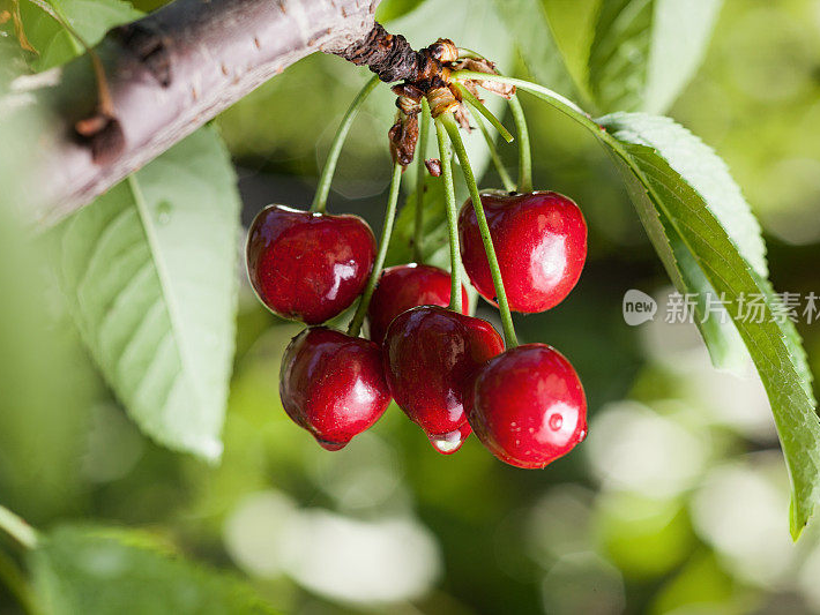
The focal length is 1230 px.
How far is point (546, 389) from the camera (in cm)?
20.3
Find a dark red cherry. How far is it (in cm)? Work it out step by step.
Location: (437, 368)
Edge pixels: (435, 448), (438, 306)
Apparent size = √((438 − 435)² + (448 − 306)²) = 142 px
True size ≈ 2.5 cm
Distance from the camera = focal length × true size / apparent size = 1230 × 2.5 / 142 = 21.7 cm
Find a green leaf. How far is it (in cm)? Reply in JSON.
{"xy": [730, 276], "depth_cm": 21.1}
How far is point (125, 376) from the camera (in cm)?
25.9
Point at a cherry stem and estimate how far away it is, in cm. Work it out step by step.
Location: (483, 229)
Edge pixels: (448, 113), (515, 346)
Apparent size = √((515 − 448)² + (346 − 113)²) = 242 px
True size ≈ 4.3 cm
Distance from the camera = focal length × true size / apparent size = 1230 × 4.3 / 242 = 21.9 cm
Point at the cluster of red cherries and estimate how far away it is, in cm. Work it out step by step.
Location: (426, 330)
Edge pixels: (255, 291), (569, 362)
Apparent size = √((569 − 255)² + (362 − 291)²) = 322 px
True size ≈ 5.9 cm
Distance from the camera = focal length × true size / apparent size = 1230 × 5.9 / 322 = 22.5 cm
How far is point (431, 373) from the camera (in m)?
0.21
